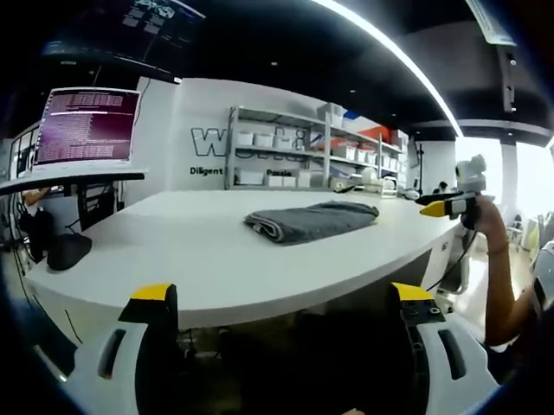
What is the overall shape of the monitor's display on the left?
Roughly rectangular
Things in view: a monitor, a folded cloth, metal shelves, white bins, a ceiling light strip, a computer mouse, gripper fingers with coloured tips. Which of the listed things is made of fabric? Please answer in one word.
Cloth
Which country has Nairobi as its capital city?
Nairobi is the capital city of Kenya.
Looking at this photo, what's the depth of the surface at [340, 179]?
Roughly 3.09 m
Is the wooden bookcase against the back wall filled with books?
No, it is metal shelving holding white bins.
